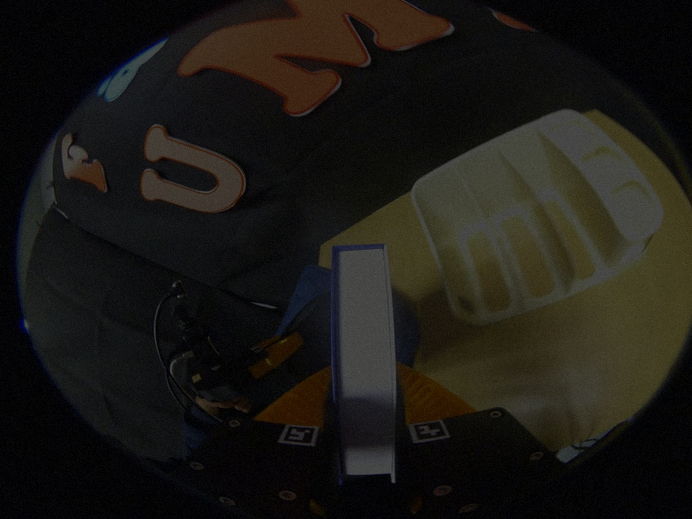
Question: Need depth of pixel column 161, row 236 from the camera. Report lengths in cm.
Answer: 58.4 centimeters

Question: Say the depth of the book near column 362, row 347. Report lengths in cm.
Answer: 11.7 centimeters

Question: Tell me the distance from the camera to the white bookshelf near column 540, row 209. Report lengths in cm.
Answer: 31.7 centimeters

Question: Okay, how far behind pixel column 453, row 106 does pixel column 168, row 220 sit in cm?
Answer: 23.5 centimeters

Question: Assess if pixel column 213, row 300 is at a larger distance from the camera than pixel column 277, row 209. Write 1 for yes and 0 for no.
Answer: 1

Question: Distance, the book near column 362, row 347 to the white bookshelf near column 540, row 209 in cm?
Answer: 45.0 centimeters

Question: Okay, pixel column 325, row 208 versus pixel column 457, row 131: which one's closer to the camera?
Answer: pixel column 457, row 131

